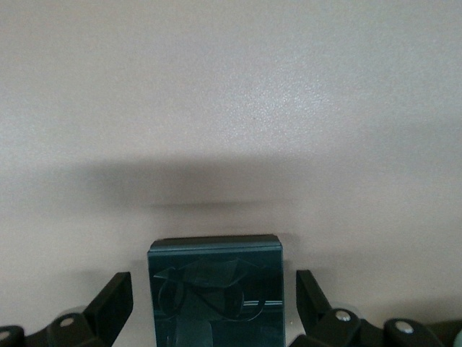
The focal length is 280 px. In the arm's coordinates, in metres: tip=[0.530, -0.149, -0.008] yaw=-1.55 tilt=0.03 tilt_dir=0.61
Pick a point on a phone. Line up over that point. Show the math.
Phone: at (215, 290)
Where the gripper would land: (214, 276)
Offset right in the image ≈ 0.003 m
Offset up in the image ≈ 0.005 m, ignoring height (the point only appears below the landing spot because of the viewpoint)
Image right, in the arm's axes = (cos(yaw), sin(yaw)) = (cos(-1.55), sin(-1.55)) = (0.021, -1.000)
Image up, in the arm's axes = (-sin(yaw), cos(yaw)) = (1.000, 0.021)
Move = offset right × image right + offset up × image up = 0.003 × (0.021, -1.000) + 0.005 × (1.000, 0.021) = (0.005, -0.003) m
Goal = tip + move = (0.530, -0.149) + (0.005, -0.003) = (0.535, -0.152) m
Length of the move = √(0.005² + (-0.003)²) = 0.006 m
Lined up to begin with (within 0.02 m)? 0.006 < 0.02, so yes
